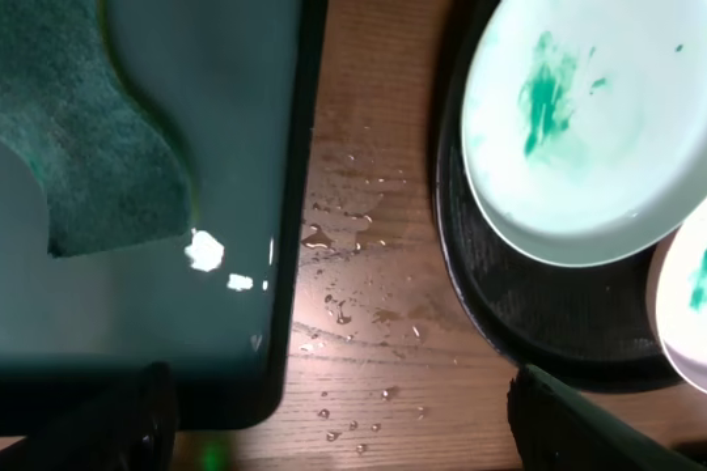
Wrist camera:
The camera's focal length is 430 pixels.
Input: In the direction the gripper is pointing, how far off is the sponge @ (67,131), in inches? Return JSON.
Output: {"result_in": 4.2}
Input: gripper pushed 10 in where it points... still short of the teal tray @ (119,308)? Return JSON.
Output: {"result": false}
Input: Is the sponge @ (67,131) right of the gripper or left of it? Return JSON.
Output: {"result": "left"}
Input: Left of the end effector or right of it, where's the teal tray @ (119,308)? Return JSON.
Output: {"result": "left"}
